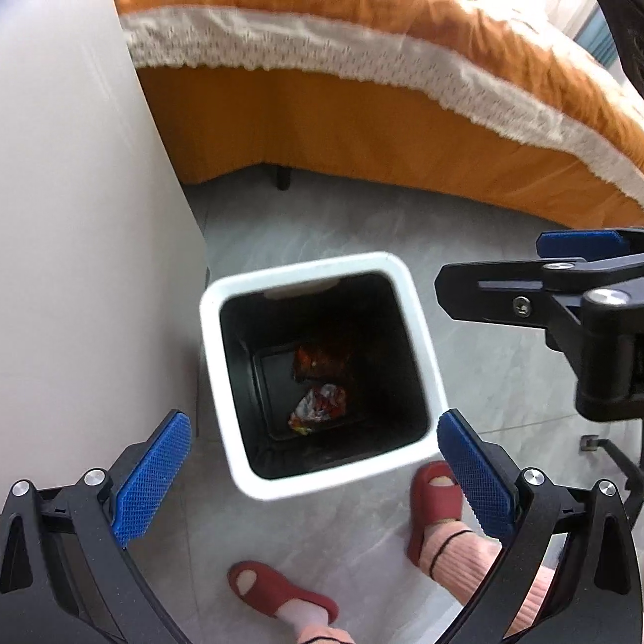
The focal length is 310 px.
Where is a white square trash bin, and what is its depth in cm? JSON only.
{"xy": [380, 327], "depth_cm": 36.7}
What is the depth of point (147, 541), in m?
0.449
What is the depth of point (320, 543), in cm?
48.0
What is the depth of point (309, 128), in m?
0.406
